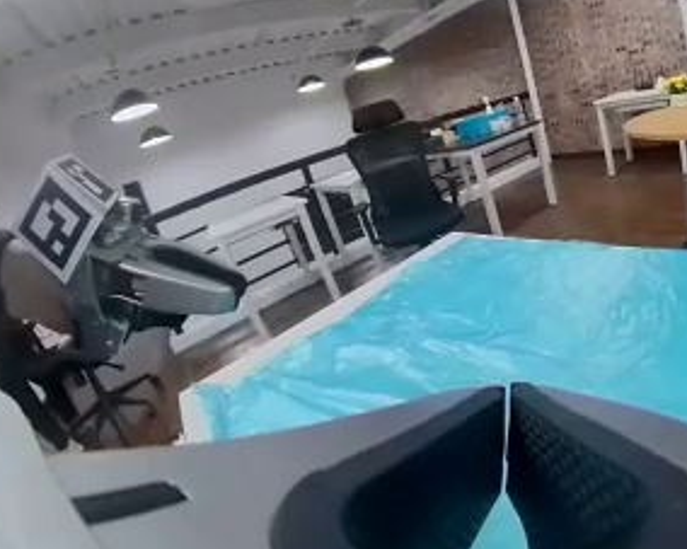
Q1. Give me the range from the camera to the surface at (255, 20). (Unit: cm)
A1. about 387.1 cm

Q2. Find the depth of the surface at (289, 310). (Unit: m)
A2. about 2.880 m

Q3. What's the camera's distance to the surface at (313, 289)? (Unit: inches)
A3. about 121.7 in

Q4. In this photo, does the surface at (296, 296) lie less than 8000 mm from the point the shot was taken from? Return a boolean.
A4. true

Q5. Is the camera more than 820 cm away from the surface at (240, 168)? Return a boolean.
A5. false

